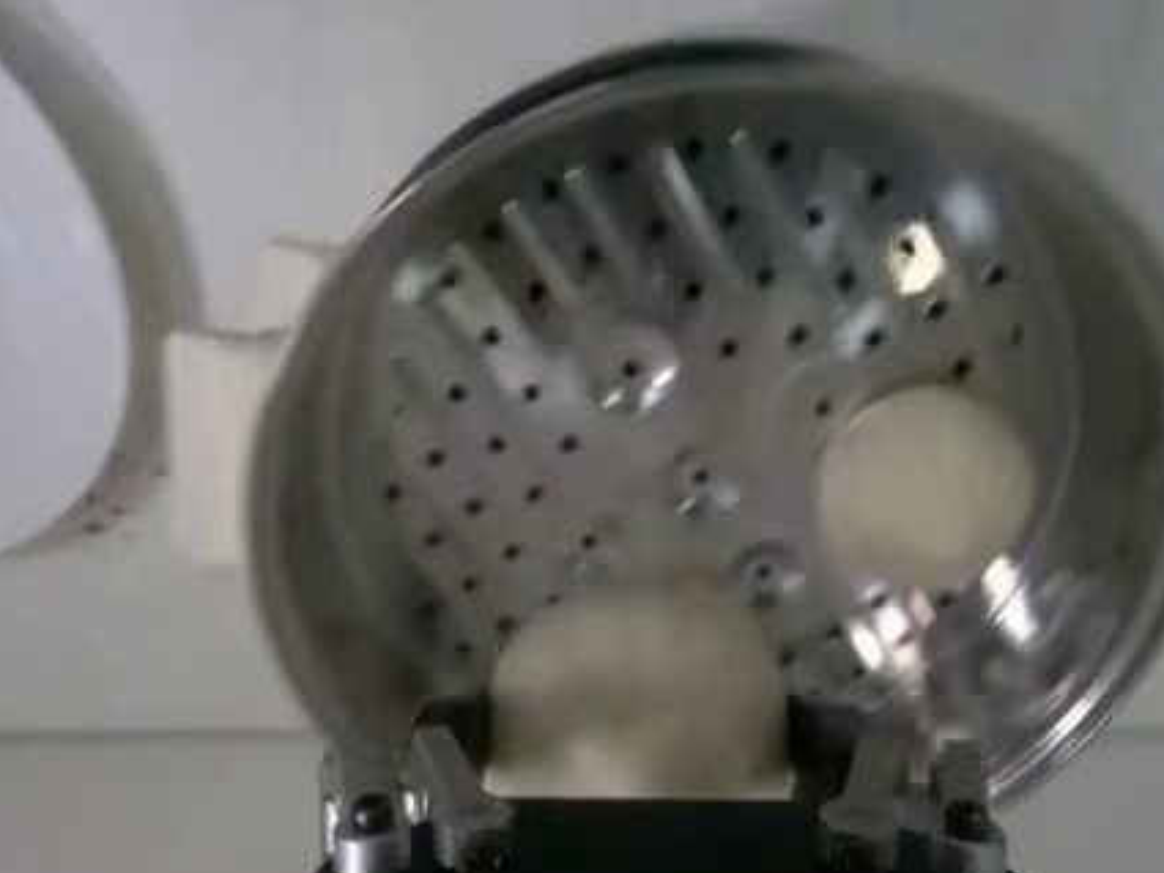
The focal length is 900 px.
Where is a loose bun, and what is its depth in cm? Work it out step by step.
Pixel: (924, 483)
Edges: (817, 487), (1036, 487)
Apparent size = 1036 − 817 = 219 px
True size ≈ 7.6 cm
Distance = focal length × true size / apparent size = 900 × 7.6 / 219 = 31.2 cm
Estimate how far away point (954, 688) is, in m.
0.375
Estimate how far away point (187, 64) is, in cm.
39.7
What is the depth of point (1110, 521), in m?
0.323
